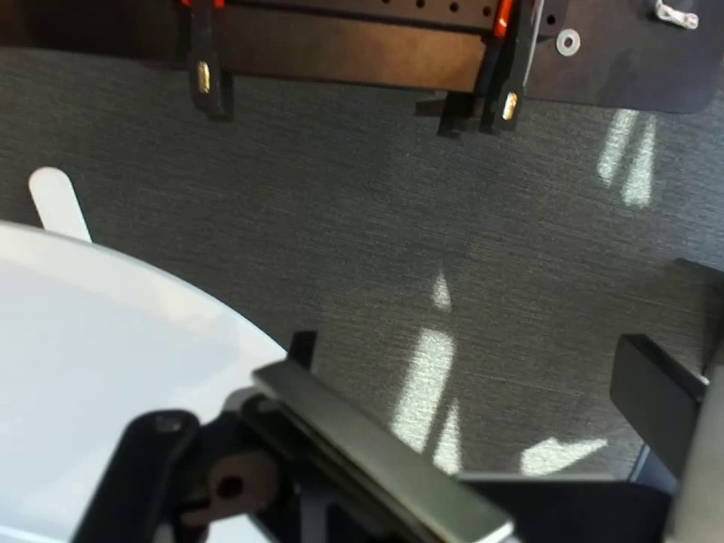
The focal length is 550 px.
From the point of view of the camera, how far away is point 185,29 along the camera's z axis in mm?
383

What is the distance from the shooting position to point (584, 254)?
4.708 ft

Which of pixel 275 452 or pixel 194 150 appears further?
pixel 194 150

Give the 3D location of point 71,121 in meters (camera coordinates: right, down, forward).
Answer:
(-0.617, -0.320, 1.180)

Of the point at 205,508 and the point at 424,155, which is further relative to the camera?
the point at 424,155

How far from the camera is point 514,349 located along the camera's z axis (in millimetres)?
1484

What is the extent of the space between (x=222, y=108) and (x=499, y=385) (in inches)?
50.86

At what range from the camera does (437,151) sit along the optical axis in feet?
4.281

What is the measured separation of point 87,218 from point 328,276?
0.558m

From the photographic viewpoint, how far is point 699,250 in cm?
148.2

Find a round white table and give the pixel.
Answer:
(29, 363)

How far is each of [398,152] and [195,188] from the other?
18.54 inches

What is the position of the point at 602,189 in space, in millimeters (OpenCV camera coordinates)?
(607, -206, 1393)

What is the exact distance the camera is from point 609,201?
1405 mm

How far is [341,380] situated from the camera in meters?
1.436

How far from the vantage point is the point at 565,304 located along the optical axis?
1.468 meters

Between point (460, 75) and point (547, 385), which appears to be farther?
point (547, 385)

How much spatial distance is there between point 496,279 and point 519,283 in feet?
0.211
